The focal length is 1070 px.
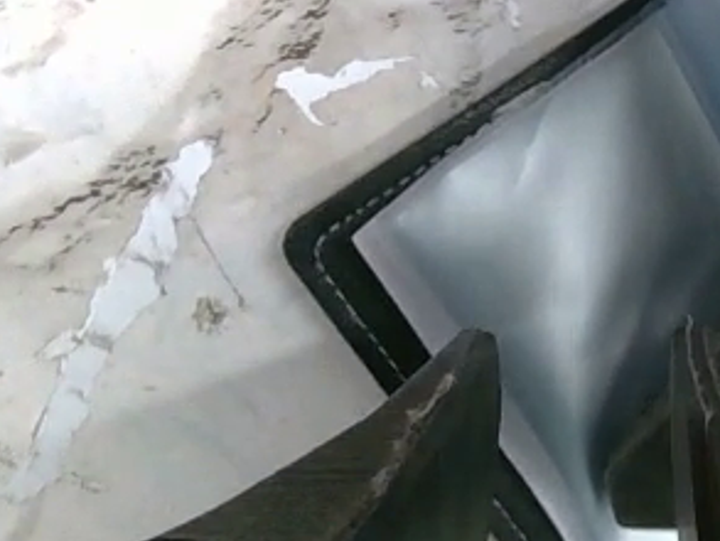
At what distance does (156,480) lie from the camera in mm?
183

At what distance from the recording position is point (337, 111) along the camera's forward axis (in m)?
0.174

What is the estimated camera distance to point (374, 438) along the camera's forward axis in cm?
10.5

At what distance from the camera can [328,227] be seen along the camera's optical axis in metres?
0.177

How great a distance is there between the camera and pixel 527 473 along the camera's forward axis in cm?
19.1

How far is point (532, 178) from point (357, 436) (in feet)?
0.281

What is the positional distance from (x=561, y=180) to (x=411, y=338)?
0.037m

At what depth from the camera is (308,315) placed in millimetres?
181

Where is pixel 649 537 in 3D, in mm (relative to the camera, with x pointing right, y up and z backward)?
(55, -51, -198)

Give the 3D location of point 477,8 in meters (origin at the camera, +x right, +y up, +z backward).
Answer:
(0.019, 0.043, -0.173)

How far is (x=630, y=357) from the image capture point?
18.9cm

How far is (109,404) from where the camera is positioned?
0.179 m

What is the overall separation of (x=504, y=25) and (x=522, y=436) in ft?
0.235

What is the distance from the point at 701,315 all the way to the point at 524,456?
0.041m

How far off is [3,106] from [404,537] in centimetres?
10.8

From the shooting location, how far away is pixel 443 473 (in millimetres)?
100

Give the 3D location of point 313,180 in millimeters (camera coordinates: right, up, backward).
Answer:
(-6, 14, -176)

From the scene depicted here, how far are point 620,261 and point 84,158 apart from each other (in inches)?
3.44
